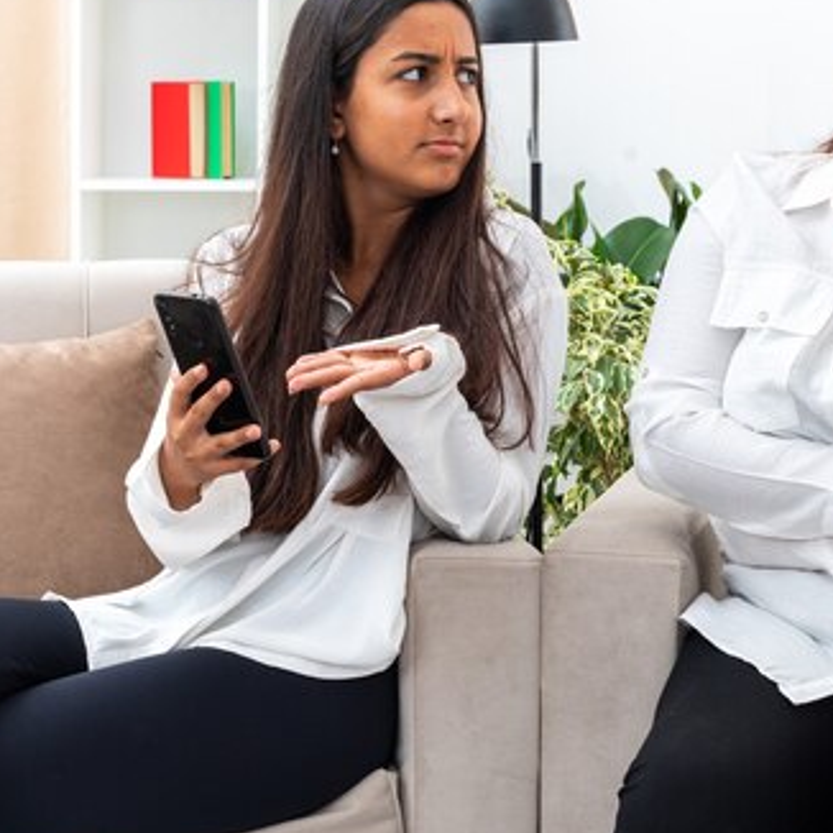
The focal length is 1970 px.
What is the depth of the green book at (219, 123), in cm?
401.2
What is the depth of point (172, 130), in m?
4.008
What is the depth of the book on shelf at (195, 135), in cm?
401.2
